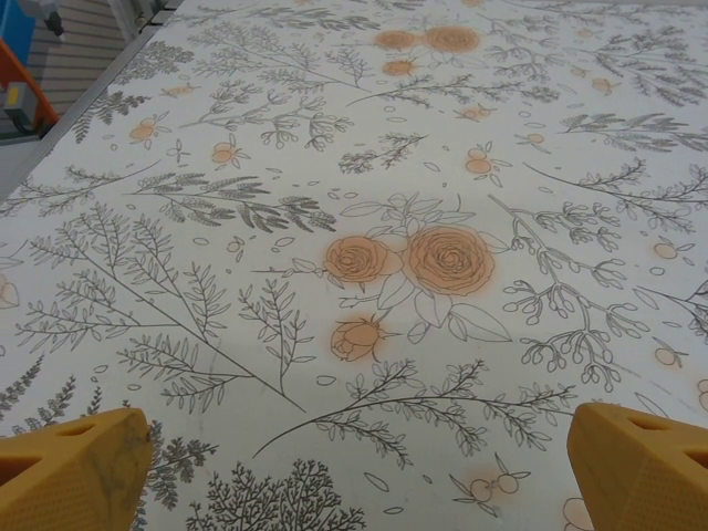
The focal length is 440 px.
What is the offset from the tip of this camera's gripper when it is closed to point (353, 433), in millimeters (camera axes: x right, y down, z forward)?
(0, 23, 58)

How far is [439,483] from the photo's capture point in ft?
0.461

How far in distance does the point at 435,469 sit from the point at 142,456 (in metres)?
0.093

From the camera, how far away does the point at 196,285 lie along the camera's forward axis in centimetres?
19.1

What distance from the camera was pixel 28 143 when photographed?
0.320 metres

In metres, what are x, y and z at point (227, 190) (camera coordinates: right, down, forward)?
(-0.064, -0.039, 0.227)

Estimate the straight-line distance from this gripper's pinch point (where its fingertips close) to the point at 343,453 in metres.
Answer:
0.061

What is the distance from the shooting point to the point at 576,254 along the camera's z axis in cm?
19.4

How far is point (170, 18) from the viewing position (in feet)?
1.158

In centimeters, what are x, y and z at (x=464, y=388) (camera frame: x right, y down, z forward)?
(4.2, 4.5, 15.9)

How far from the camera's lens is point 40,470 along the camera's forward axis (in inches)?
2.64

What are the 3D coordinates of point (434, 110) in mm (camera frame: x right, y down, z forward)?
(51, -94, 263)

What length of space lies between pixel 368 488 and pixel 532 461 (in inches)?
2.17

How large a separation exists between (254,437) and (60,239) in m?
0.143

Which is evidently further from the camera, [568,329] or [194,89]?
[194,89]

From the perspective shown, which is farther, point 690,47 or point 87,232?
point 690,47

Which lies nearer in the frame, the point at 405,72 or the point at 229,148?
the point at 229,148

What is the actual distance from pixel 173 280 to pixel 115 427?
0.119 m

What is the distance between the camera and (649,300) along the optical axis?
0.179 meters

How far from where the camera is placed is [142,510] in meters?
0.138

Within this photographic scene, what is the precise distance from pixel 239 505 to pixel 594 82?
306mm

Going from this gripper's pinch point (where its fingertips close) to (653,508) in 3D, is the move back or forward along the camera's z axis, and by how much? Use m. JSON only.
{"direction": "back", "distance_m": 0.024}

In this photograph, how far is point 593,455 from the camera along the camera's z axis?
8.5 centimetres

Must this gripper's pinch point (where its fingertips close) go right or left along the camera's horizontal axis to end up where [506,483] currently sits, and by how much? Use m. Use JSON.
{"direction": "right", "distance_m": 0.049}

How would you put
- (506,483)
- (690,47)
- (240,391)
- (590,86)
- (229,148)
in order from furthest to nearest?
1. (690,47)
2. (590,86)
3. (229,148)
4. (240,391)
5. (506,483)

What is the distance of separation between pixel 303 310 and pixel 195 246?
0.065m

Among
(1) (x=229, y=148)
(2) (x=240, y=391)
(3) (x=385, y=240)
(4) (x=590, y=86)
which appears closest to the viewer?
(2) (x=240, y=391)
